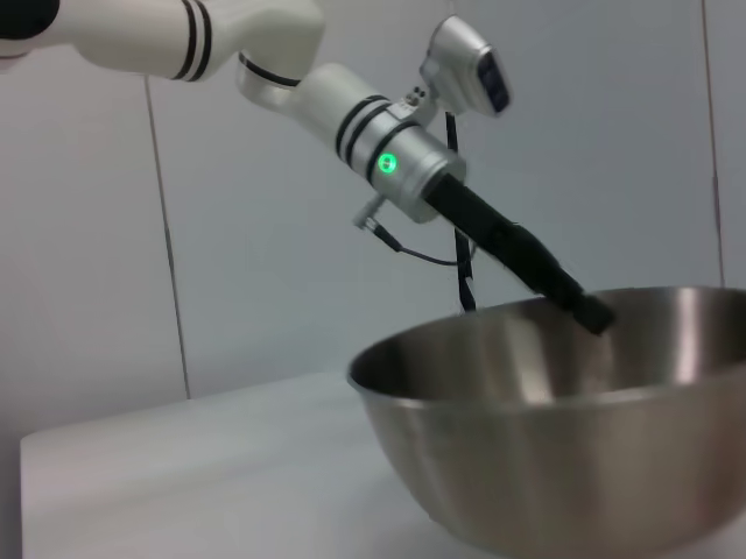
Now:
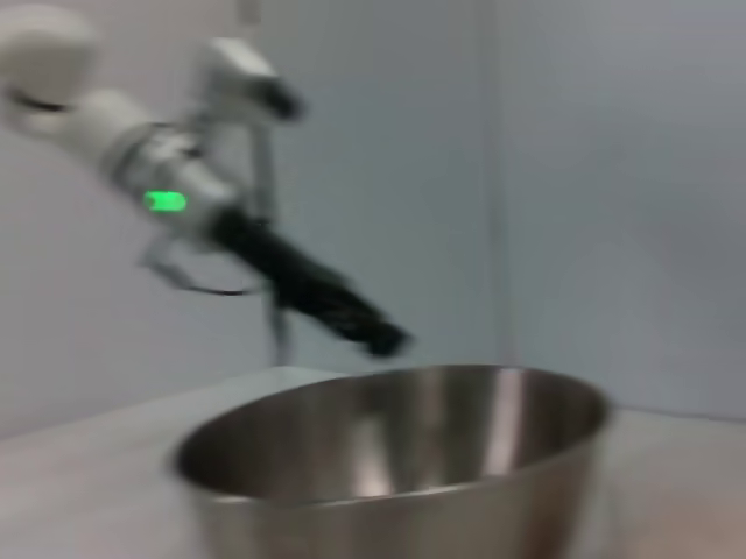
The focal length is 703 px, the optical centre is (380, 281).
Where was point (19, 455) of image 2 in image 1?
[234, 407]
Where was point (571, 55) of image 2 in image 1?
out of view
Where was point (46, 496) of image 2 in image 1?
[261, 447]
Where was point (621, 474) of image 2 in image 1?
out of view
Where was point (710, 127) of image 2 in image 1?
out of view
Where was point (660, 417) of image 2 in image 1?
out of view
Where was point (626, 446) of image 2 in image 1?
out of view
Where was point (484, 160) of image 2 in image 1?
[708, 134]
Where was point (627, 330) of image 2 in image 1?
out of view
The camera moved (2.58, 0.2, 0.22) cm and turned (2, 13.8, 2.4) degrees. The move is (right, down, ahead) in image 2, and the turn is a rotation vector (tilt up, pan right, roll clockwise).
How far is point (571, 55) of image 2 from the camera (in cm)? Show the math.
Same point in image 1: out of view, so can't triangulate
Depth ≈ 62.8 cm
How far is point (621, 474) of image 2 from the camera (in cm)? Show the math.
Same point in image 1: out of view, so can't triangulate
Depth ≈ 50.0 cm
